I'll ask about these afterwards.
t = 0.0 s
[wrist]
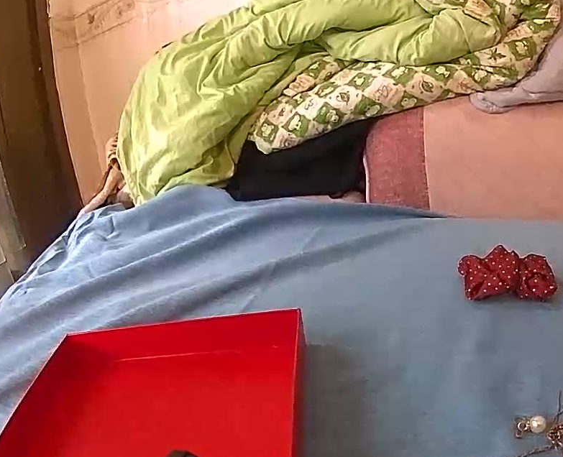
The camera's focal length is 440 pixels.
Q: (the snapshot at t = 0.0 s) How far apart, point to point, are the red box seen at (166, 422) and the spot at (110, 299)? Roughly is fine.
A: 10 inches
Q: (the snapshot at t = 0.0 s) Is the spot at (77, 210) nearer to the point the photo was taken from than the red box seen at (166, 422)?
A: no
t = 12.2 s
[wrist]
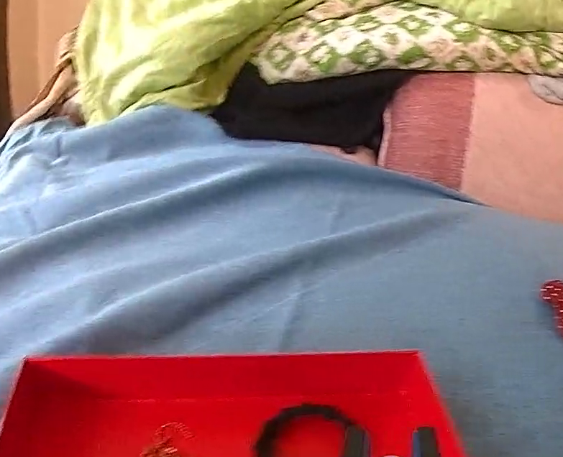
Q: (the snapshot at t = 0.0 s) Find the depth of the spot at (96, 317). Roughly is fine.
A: 18 inches
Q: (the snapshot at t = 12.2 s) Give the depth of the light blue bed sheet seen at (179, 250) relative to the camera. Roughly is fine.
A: 15 inches
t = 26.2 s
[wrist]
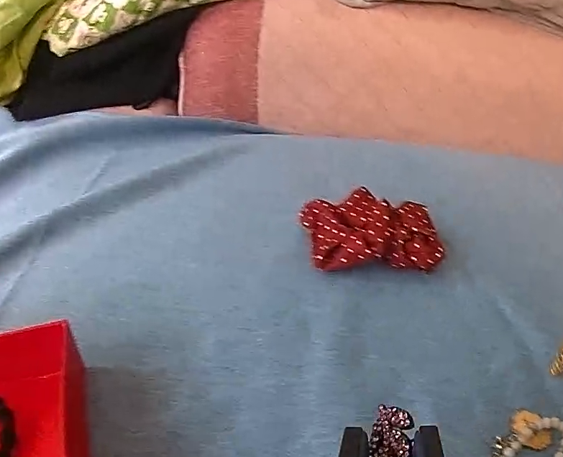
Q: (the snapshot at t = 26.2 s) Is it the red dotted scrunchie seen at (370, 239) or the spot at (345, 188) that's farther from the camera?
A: the spot at (345, 188)
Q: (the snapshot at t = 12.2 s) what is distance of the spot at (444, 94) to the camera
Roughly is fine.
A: 22 inches
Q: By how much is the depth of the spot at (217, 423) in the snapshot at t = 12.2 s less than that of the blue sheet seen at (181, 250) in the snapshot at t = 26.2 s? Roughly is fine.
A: 3 inches
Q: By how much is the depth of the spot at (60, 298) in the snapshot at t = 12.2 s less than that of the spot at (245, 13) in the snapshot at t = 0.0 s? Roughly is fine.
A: 20 inches
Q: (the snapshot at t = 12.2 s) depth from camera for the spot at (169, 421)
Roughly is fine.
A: 9 inches
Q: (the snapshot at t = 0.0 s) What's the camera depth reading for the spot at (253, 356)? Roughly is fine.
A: 14 inches
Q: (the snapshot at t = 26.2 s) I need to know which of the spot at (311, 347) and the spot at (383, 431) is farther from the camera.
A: the spot at (311, 347)
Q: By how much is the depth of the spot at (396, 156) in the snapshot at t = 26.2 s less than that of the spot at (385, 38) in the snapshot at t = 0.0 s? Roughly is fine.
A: 8 inches
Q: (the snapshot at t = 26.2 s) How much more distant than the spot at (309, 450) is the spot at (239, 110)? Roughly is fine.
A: 14 inches
